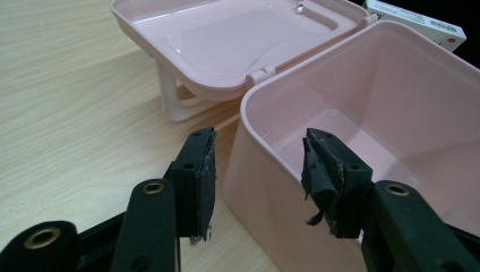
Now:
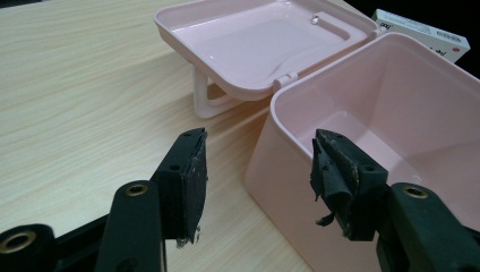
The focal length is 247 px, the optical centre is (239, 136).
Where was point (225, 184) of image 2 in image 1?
hidden
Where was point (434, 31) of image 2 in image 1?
[428, 20]
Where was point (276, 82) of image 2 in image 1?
[249, 77]
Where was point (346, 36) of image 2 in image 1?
[334, 26]
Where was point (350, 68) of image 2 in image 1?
[338, 61]
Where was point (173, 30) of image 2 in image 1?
[135, 21]
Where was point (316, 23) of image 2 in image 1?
[301, 12]
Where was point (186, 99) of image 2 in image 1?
[158, 99]
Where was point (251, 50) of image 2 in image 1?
[226, 42]
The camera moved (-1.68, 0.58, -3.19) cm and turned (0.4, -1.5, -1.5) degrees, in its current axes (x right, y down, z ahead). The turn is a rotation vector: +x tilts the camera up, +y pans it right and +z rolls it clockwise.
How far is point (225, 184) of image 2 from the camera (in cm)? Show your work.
Same point in image 1: hidden, so can't triangulate
Depth by eye ≈ 26.9 cm
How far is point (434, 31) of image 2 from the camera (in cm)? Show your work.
Same point in image 1: (428, 20)
Lens distortion: small
With the camera's turn undone = (428, 20) rotated by (-0.4, 1.5, 1.5) degrees = (441, 25)
Shift in x = 441 - 434 = 7 px, too small to triangulate
Depth by eye ≈ 36.4 cm
